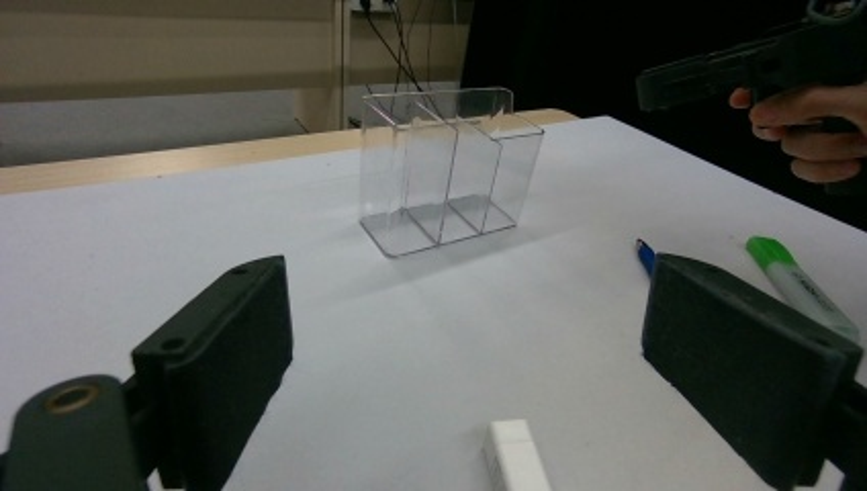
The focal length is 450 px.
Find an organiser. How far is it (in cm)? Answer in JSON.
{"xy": [450, 146], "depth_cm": 29.4}
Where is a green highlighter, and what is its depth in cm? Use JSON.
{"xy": [798, 291], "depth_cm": 33.5}
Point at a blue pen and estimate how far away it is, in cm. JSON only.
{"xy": [645, 248], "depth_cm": 36.5}
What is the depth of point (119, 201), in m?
0.344
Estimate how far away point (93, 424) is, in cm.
5.3
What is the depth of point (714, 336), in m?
0.078
